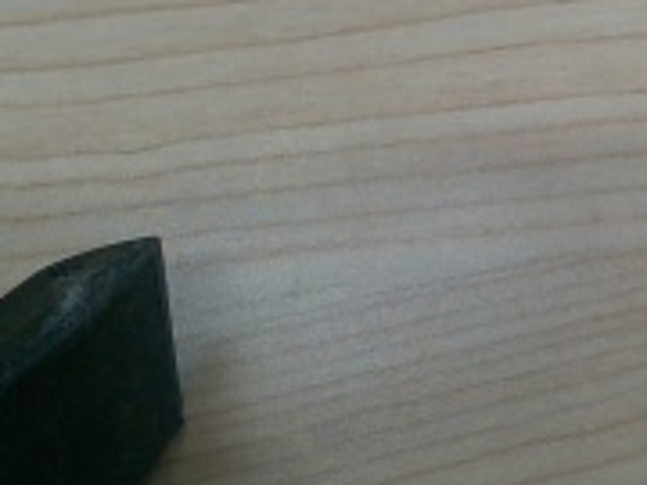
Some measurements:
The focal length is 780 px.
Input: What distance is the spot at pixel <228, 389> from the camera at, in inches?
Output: 4.1 inches
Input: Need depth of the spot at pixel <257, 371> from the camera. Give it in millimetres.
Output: 104 millimetres
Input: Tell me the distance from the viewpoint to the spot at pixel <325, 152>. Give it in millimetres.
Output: 117 millimetres
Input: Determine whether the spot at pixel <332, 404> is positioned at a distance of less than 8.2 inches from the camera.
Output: yes
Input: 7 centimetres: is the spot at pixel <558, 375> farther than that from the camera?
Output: yes
